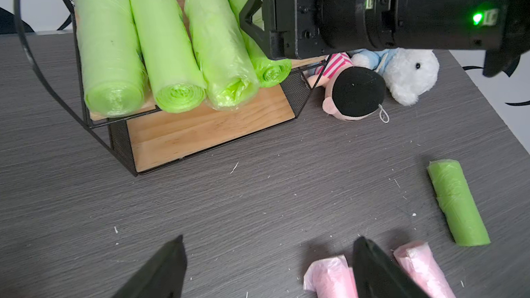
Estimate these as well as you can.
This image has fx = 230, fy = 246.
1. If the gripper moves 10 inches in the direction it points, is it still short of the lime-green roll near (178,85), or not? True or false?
false
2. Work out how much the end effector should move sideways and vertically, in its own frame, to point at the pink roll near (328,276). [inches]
The gripper should go 3.3 inches to the right and 8.8 inches down.
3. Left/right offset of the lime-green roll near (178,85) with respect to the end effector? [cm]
About 7.7 centimetres to the left.
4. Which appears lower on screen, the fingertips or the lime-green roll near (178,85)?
In the image, the fingertips appear lower than the lime-green roll near (178,85).
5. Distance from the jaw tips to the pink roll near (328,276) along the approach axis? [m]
That'd be 0.126 metres.
